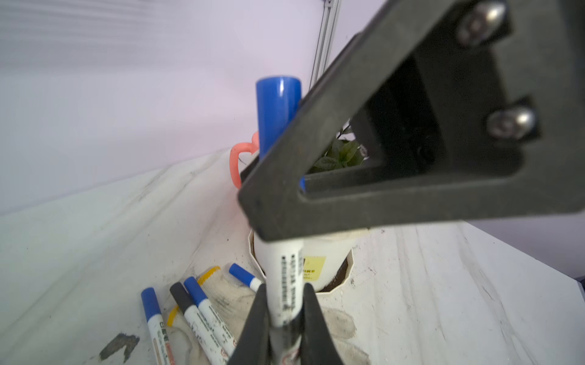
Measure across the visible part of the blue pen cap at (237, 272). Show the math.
Actual size ~ 3.3 cm
Edges: (230, 267), (251, 281)
Size in the image = sqrt((251 - 230)**2 + (281 - 267)**2) = 25 px
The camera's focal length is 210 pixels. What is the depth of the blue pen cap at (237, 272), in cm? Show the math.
Distance from the camera = focal length * actual size / size in the image = 210 * 3.3 / 25 = 27.7 cm
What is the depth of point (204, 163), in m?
0.472
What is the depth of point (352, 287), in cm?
29.7
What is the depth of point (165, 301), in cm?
24.5
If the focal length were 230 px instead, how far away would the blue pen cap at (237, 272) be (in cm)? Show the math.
Distance from the camera = focal length * actual size / size in the image = 230 * 3.3 / 25 = 30.4 cm
